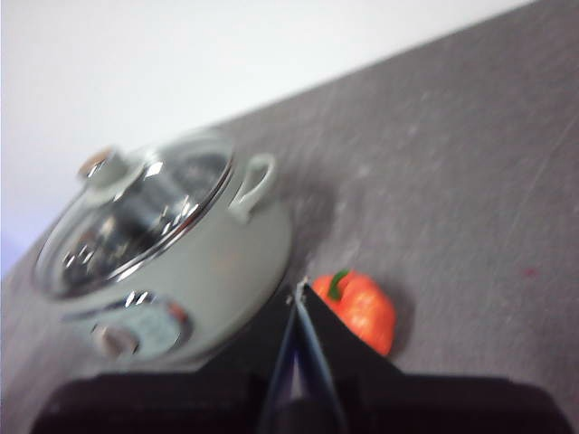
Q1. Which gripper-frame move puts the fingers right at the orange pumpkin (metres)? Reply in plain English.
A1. 0.045 meters to the right, 0.100 meters down and 0.153 meters forward.

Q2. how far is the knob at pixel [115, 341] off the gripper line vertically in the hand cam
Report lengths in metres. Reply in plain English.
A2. I'd say 0.152 meters down.

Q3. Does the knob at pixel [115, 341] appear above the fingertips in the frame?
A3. No.

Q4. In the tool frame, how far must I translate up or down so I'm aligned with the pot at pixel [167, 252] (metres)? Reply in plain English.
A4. You'd move 0.074 meters down.

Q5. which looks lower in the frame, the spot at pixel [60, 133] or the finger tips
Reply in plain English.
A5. In the frame, the finger tips appear lower than the spot at pixel [60, 133].

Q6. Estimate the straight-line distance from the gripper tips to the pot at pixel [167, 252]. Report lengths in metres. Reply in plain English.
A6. It measures 0.219 meters.

